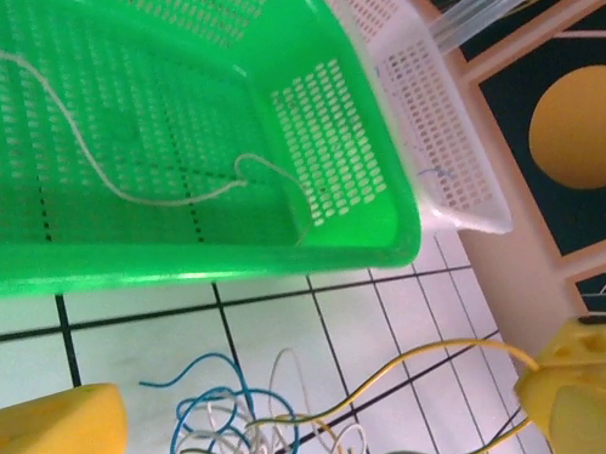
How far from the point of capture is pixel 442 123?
63.2 cm

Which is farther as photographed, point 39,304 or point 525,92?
point 525,92

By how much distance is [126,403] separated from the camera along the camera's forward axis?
9.65 inches

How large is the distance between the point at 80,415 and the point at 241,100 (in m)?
0.378

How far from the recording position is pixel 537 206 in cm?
71.4

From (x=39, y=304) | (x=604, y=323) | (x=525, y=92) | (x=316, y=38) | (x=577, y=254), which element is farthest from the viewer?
(x=525, y=92)

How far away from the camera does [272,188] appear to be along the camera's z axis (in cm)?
40.7

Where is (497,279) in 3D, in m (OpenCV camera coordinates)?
(0.309, 0.084, 0.746)

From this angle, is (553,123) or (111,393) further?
(553,123)

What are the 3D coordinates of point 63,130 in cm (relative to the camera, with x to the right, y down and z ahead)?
(-13.7, -5.5, 28.3)

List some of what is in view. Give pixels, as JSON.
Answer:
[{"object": "white strand", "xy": [96, 168]}]

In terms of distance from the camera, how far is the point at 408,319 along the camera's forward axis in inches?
19.49

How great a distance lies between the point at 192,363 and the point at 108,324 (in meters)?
0.054

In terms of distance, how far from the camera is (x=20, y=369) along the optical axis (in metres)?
0.218

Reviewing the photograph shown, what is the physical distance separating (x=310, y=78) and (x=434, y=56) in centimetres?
29.2

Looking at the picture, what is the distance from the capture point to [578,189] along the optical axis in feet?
2.230

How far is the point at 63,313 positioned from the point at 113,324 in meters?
0.026

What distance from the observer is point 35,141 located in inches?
10.49
